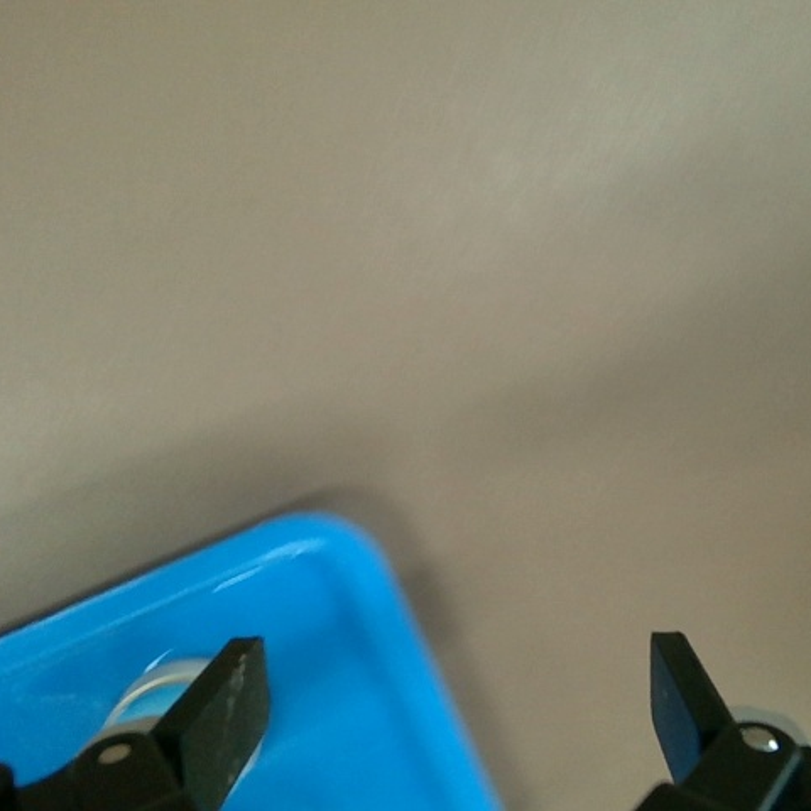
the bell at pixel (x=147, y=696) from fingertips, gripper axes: left 140mm, down 77mm and forward 107mm
